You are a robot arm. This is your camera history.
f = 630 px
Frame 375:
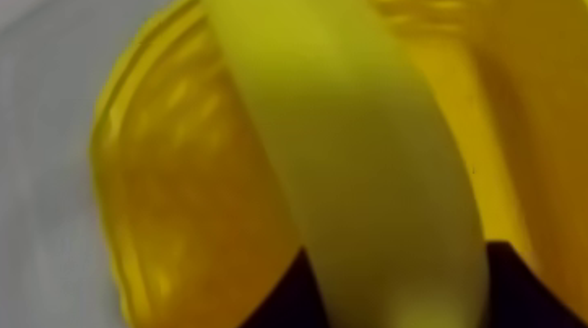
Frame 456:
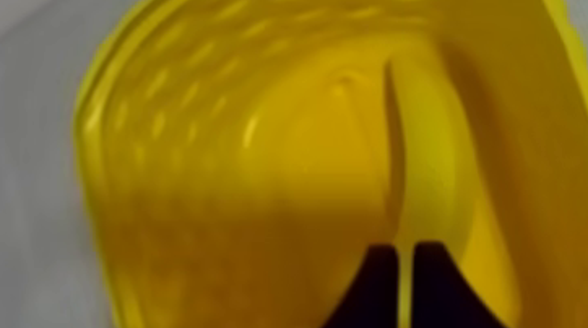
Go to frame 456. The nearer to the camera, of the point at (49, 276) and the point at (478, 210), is the point at (478, 210).
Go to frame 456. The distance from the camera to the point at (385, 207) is 31 cm.
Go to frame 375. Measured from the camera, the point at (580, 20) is 18 cm away.
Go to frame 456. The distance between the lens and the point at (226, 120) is 32 cm.
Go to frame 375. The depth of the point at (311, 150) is 10 cm.
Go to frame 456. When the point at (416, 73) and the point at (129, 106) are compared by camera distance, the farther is the point at (416, 73).
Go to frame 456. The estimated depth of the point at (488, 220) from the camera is 30 cm.
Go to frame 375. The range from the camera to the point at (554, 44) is 21 cm.
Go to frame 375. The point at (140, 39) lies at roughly 22 cm from the camera.
